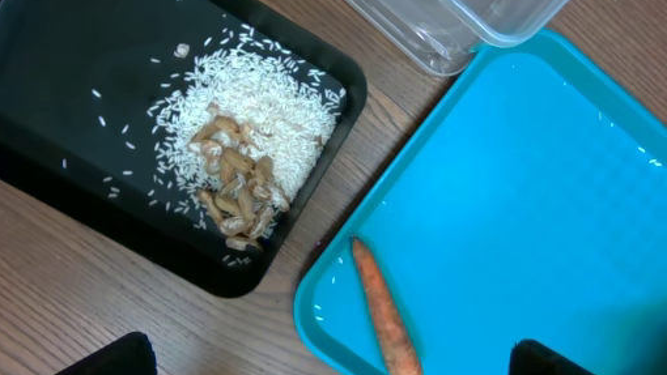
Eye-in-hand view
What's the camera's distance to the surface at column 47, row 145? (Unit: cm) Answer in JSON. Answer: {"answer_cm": 31.4}
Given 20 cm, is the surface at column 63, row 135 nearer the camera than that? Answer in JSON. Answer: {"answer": false}
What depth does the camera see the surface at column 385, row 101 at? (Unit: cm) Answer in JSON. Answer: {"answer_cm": 32.7}
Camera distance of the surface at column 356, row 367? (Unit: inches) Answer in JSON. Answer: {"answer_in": 13.2}
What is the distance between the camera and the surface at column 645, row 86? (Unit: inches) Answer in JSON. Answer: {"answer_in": 13.2}
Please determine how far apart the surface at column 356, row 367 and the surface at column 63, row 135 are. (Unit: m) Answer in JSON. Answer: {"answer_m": 0.286}
